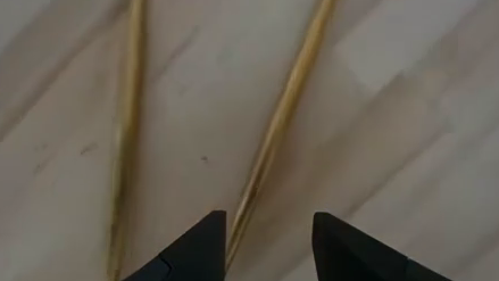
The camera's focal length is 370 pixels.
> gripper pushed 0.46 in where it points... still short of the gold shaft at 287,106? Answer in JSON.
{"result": true}
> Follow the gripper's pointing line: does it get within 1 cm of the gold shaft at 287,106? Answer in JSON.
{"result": false}
